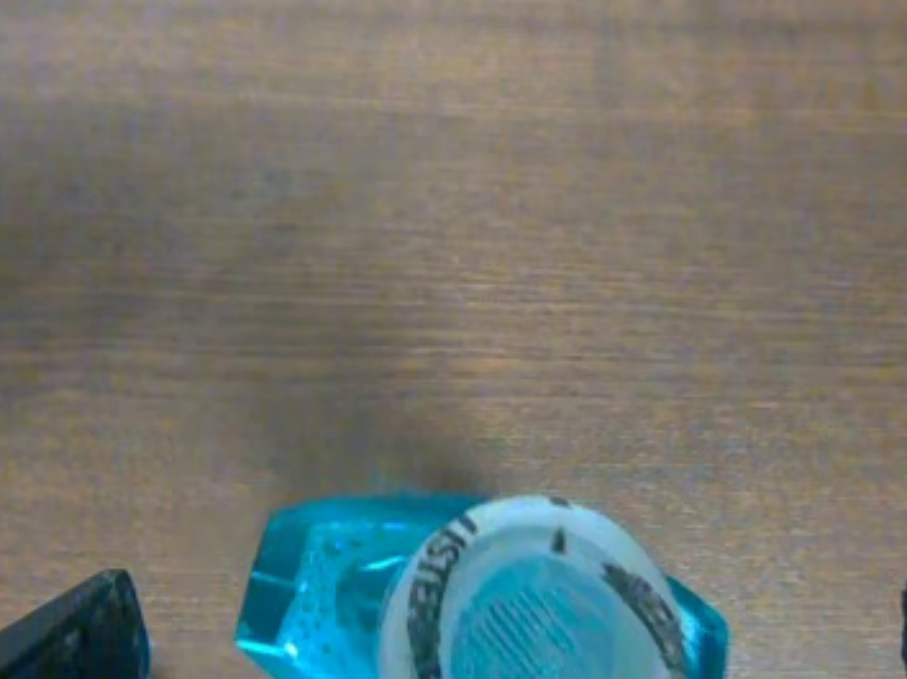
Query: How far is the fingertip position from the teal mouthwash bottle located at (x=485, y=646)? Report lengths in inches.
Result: 0.5 in
